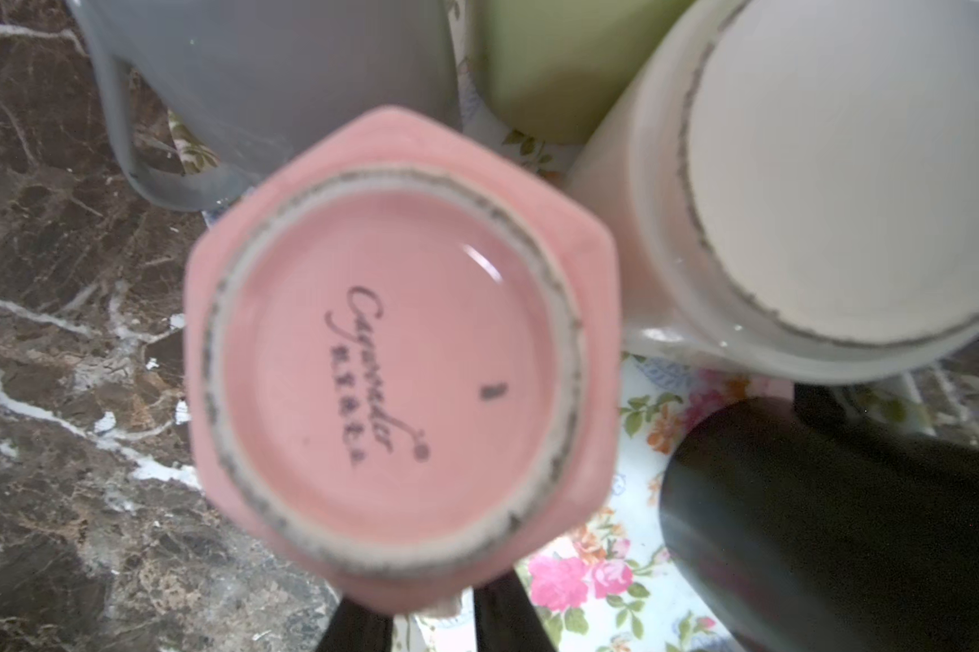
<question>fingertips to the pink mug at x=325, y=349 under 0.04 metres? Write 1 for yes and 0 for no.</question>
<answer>0</answer>
